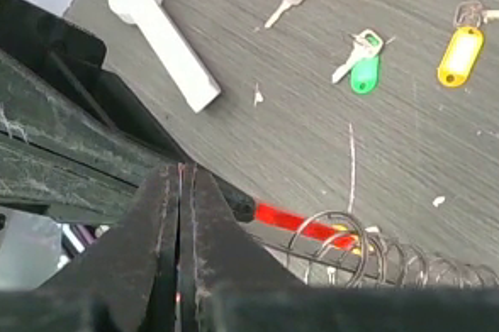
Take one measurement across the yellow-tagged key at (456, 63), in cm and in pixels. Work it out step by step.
Actual size ≈ 4.7 cm
Edge pixels: (447, 85), (473, 28)
Apparent size = √((473 − 447)² + (85 − 28)²) = 63 px
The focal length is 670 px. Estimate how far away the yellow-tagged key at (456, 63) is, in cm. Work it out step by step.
Depth = focal length × actual size ÷ apparent size = 670 × 4.7 ÷ 63 = 50.0 cm
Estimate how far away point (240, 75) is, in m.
0.630
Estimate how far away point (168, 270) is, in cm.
8.9
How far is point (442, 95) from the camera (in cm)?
50.4
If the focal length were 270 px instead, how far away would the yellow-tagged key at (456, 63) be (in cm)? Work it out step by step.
Depth = focal length × actual size ÷ apparent size = 270 × 4.7 ÷ 63 = 20.1 cm
